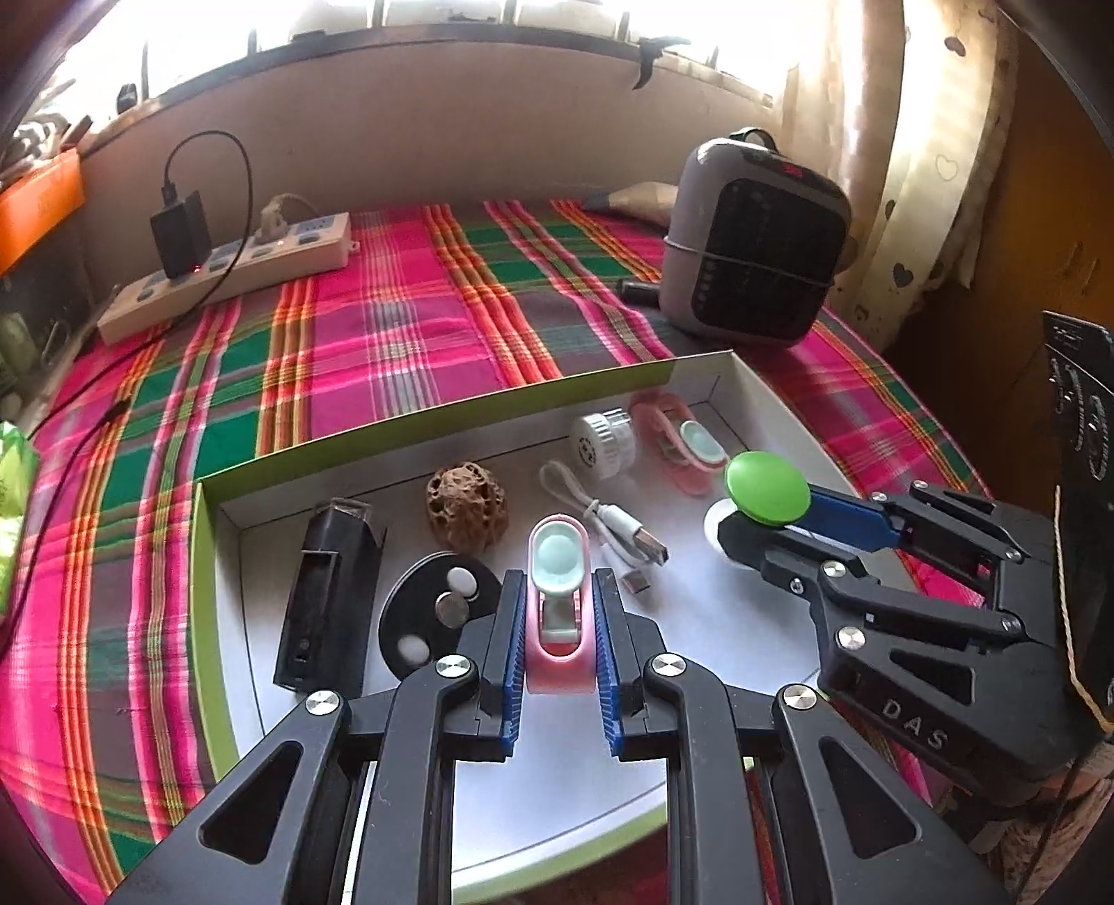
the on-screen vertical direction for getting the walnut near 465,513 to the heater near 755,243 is up
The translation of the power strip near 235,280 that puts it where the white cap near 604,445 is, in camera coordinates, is 0.268 m right, 0.140 m down and 0.081 m back.
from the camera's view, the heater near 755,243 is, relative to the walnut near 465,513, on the right.
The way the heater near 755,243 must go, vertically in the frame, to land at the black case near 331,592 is down.
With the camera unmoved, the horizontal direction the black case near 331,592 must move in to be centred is right.
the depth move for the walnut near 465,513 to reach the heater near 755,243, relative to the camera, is farther
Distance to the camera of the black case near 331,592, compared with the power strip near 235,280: closer.
